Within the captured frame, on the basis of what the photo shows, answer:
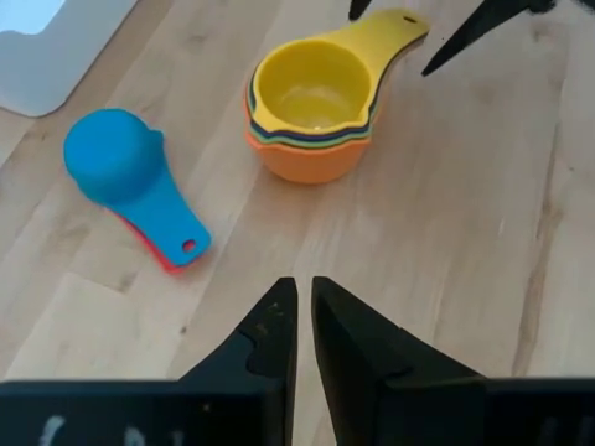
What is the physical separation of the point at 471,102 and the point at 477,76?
2.7cm

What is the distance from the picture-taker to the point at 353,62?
247mm

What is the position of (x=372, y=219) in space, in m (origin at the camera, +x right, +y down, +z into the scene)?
(0.049, -0.002, 0.272)

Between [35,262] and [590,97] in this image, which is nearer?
[35,262]

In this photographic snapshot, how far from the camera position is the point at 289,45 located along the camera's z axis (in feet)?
0.81

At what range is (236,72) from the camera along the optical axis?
1.059 feet

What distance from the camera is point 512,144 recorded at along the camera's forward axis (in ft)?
0.97

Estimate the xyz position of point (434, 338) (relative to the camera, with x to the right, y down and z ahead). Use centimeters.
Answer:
(8.0, 6.9, 24.2)

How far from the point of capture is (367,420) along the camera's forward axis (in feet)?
0.21

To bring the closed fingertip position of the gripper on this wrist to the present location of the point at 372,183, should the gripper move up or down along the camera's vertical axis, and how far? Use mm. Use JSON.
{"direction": "up", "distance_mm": 47}

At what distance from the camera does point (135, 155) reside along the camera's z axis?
0.26 metres

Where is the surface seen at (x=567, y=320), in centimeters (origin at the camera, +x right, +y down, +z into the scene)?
(15.9, 5.8, 24.8)

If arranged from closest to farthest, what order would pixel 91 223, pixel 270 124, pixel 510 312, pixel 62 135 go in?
pixel 270 124 → pixel 510 312 → pixel 91 223 → pixel 62 135

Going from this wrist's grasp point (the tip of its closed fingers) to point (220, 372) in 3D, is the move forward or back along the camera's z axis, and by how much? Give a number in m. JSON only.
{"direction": "back", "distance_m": 0.053}

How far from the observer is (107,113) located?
26.2 cm

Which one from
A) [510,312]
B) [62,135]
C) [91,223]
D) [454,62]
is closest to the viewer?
[510,312]

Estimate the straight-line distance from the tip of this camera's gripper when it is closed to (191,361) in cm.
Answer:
15.5

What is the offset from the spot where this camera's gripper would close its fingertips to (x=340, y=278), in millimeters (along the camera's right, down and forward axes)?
(24, 15, 147)

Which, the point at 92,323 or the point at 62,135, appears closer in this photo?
the point at 92,323

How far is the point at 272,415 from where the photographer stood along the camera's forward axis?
0.04m

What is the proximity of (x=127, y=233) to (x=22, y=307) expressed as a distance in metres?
0.08

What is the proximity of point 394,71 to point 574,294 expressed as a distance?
0.20m

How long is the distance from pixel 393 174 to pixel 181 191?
15.0 cm

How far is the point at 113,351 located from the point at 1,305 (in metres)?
0.09

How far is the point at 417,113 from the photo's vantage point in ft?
1.01

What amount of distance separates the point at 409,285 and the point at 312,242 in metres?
0.07
